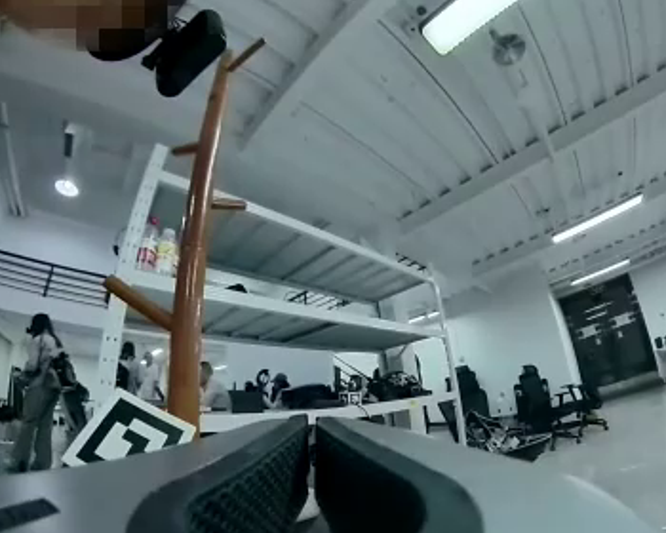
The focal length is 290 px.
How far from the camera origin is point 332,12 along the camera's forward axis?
1296 millimetres

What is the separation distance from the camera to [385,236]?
114.95 inches

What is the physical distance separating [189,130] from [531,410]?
5283 mm

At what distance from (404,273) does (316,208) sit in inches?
51.28

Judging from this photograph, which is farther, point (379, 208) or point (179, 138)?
point (379, 208)

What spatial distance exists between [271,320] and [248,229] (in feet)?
1.47

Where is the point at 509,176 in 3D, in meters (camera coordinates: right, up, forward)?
(1.606, 0.821, 2.362)

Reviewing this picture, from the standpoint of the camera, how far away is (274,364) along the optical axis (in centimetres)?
419.9

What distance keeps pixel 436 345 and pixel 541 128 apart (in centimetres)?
468.2

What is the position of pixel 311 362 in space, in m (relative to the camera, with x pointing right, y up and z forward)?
(-0.339, -1.541, 4.434)

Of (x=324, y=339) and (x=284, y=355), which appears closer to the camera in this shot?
(x=324, y=339)

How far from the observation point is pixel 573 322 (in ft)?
14.86

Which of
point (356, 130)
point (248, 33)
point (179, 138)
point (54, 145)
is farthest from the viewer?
point (54, 145)

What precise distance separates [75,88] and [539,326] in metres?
6.55

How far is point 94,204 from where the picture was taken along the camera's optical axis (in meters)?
4.89

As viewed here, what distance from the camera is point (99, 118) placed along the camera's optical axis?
1.47 m

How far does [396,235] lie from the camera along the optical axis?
307.9cm

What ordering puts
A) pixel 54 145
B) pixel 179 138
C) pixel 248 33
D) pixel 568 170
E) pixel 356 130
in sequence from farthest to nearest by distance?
1. pixel 54 145
2. pixel 568 170
3. pixel 356 130
4. pixel 179 138
5. pixel 248 33

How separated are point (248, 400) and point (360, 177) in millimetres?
2152

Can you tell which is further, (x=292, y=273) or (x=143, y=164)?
(x=143, y=164)

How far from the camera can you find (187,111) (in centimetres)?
172.9

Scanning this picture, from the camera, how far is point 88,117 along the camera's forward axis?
56.08 inches

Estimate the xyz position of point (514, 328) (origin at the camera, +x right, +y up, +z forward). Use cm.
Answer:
(333.0, -110.7, 476.0)
